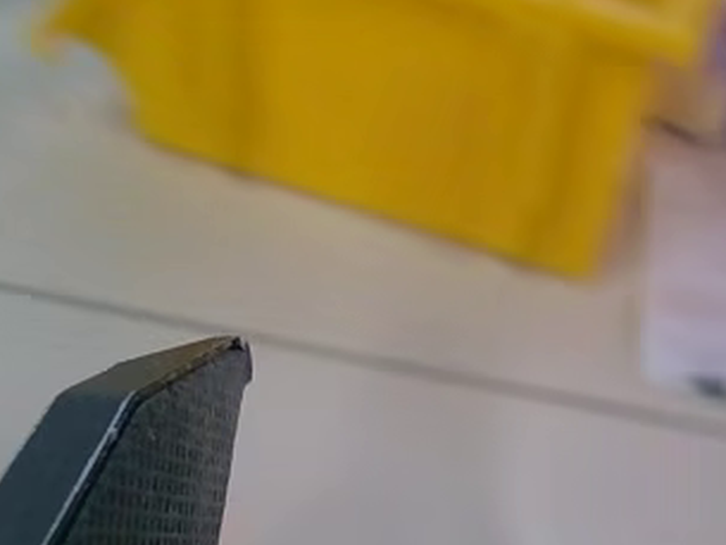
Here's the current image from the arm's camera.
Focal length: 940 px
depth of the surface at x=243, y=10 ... 25.7 cm
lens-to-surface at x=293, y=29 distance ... 25.4 cm
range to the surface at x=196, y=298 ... 25.0 cm
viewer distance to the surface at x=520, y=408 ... 22.4 cm
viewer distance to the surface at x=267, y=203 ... 29.1 cm
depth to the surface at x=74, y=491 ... 6.6 cm
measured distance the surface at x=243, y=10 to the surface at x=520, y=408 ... 12.7 cm
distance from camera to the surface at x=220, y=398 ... 9.4 cm
